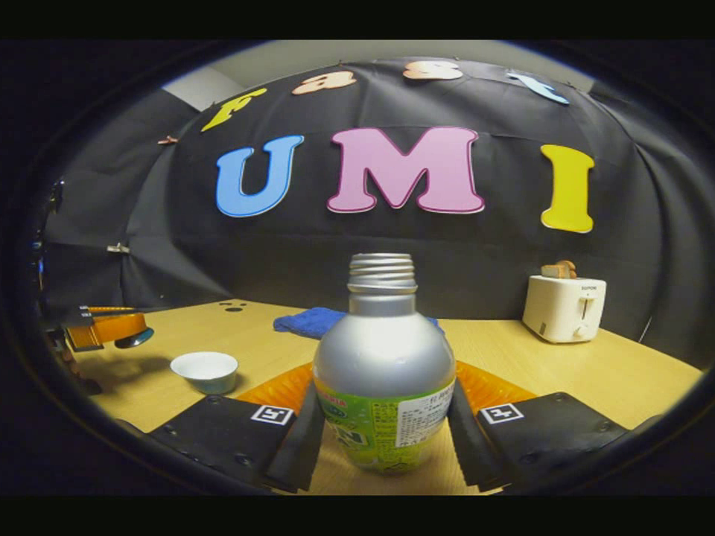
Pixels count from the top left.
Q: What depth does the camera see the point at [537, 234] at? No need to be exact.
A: About 18 inches from the camera.
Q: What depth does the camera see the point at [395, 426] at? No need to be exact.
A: About 3 inches from the camera.
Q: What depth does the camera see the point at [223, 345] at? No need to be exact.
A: About 15 inches from the camera.
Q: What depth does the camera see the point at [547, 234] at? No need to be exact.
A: About 18 inches from the camera.
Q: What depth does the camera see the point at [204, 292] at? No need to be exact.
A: About 26 inches from the camera.
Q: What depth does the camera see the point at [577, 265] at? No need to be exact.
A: About 17 inches from the camera.
